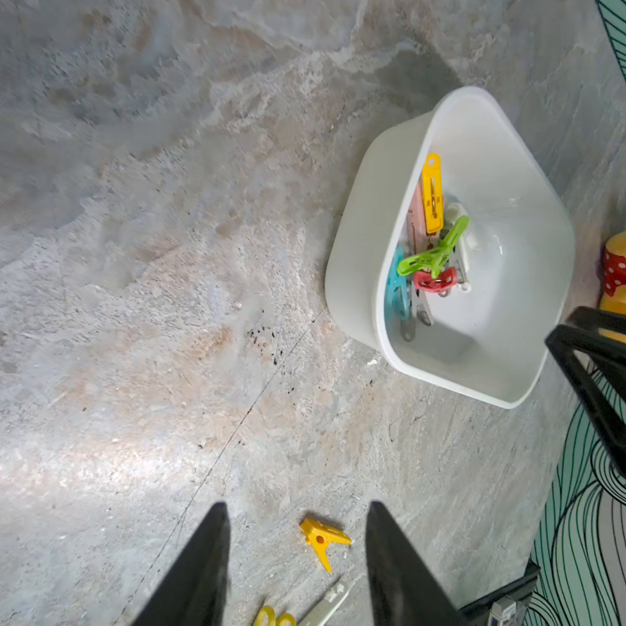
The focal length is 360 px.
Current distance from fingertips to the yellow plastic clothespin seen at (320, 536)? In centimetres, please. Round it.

22 centimeters

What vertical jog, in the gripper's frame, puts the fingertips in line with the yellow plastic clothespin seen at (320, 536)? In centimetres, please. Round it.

19 centimeters down

